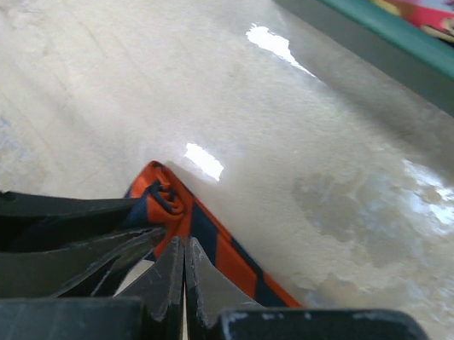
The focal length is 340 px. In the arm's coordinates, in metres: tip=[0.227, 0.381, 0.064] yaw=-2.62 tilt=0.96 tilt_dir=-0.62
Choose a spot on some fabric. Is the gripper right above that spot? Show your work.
Fabric: pixel (166, 203)
Going straight down, the gripper lands at: (230, 232)
Gap right in the picture ≈ -0.025 m
Gap up in the picture ≈ 0.017 m
Picture right, in the arm's axes = (cos(yaw), sin(yaw)) = (cos(-2.62), sin(-2.62)) = (-0.867, -0.498)
Picture up, in the arm's axes = (-sin(yaw), cos(yaw)) = (0.498, -0.867)
Move = gap right · picture right + gap up · picture up = -0.025 · (-0.867, -0.498) + 0.017 · (0.498, -0.867) = (0.030, -0.002) m
Goal = tip + move = (0.227, 0.381) + (0.030, -0.002) = (0.257, 0.379) m
Length of the move = √(0.030² + (-0.002)²) = 0.030 m
Lined up (within 0.02 m)? 0.030 ≥ 0.02, so no
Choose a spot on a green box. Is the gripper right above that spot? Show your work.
Green box: pixel (371, 43)
Going straight down, the gripper lands at: (230, 232)
Gap right in the picture ≈ 0.071 m
Gap up in the picture ≈ 0.089 m
Picture right, in the arm's axes = (cos(yaw), sin(yaw)) = (cos(-2.62), sin(-2.62)) = (-0.867, -0.498)
Picture up, in the arm's axes = (-sin(yaw), cos(yaw)) = (0.498, -0.867)
Move = gap right · picture right + gap up · picture up = 0.071 · (-0.867, -0.498) + 0.089 · (0.498, -0.867) = (-0.017, -0.113) m
Goal = tip + move = (0.227, 0.381) + (-0.017, -0.113) = (0.210, 0.268) m
Length of the move = √((-0.017)² + (-0.113)²) = 0.114 m
Lined up (within 0.02 m)? 0.114 ≥ 0.02, so no
